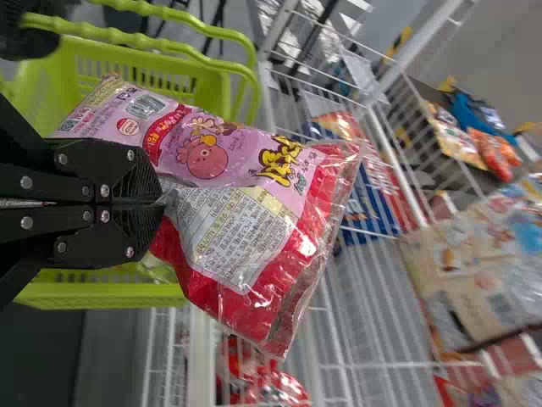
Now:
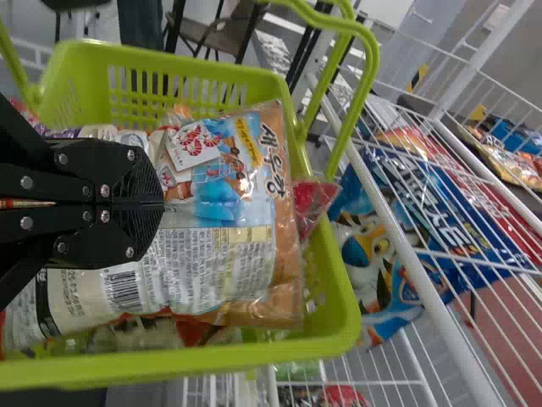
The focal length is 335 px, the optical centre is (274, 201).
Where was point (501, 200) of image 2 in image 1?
[394, 181]
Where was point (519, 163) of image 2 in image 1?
[462, 140]
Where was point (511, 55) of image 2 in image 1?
[485, 30]
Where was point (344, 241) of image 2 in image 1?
hidden
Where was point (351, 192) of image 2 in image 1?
hidden
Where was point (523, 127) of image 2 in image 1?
[481, 103]
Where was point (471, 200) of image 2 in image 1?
[372, 179]
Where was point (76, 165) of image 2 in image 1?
on the gripper
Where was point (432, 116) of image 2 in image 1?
[365, 103]
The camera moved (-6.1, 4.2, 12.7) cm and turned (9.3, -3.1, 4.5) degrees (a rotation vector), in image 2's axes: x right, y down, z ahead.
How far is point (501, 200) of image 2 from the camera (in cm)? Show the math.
In image 1: (394, 181)
Lens distortion: small
With the camera's turn undone = (394, 181) rotated by (-9.3, 3.1, -4.5) degrees = (415, 225)
Disparity in x = 415 - 501 = -86 px
Pixels from centre = 415 - 274 = 141 px
Depth = (focal length * move right - pixels from centre * move ahead) / disparity = (335 * (-6.1) - 141 * 12.7) / (-86) = (-2043.5 - 1790.7) / (-86) = -3834.2 / (-86) = 44.6 cm
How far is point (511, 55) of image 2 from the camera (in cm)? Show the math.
In image 1: (485, 30)
Lens distortion: small
With the camera's turn undone = (485, 30) rotated by (-9.3, 3.1, -4.5) degrees = (483, 74)
Disparity in x = 483 - 511 = -28 px
Pixels from centre = 483 - 274 = 209 px
Depth = (focal length * move right - pixels from centre * move ahead) / disparity = (335 * (-6.1) - 209 * 12.7) / (-28) = (-2043.5 - 2654.3) / (-28) = -4697.8 / (-28) = 167.8 cm
